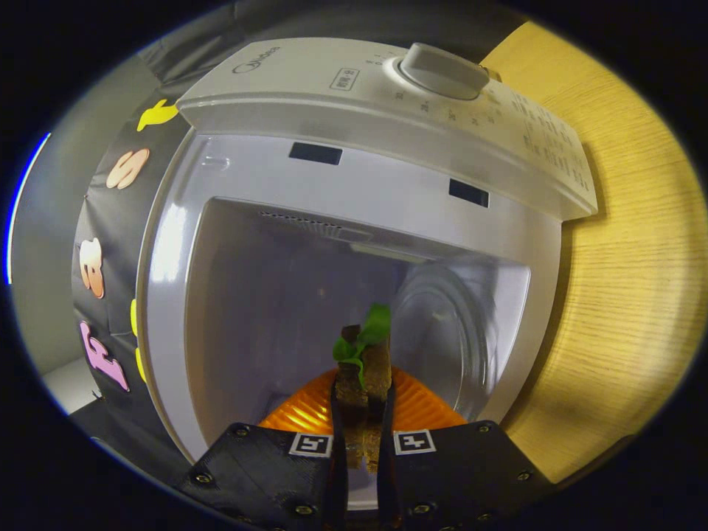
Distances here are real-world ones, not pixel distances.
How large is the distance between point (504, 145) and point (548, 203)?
6.4 cm

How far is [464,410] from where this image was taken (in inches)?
5.74

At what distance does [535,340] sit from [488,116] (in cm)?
17.3

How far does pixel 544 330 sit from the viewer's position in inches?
5.33

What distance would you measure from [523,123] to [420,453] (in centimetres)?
18.6

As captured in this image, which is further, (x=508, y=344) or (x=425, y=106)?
(x=508, y=344)

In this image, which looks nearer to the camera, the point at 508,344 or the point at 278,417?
the point at 278,417

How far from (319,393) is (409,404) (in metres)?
0.044

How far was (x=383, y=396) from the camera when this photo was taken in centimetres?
9.8

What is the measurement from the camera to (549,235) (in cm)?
13.2

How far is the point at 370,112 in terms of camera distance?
3.25 inches

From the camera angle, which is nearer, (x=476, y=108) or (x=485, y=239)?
(x=476, y=108)

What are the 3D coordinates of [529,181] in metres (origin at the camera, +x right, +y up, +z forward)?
(0.099, 0.057, 0.103)

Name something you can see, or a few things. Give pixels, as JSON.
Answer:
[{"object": "food", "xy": [363, 376]}, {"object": "microwave", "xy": [356, 221]}]

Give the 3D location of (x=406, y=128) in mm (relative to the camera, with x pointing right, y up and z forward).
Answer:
(23, 70, 89)

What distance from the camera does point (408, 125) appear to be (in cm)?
8.7

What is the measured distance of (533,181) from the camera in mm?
102

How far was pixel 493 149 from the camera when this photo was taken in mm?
90
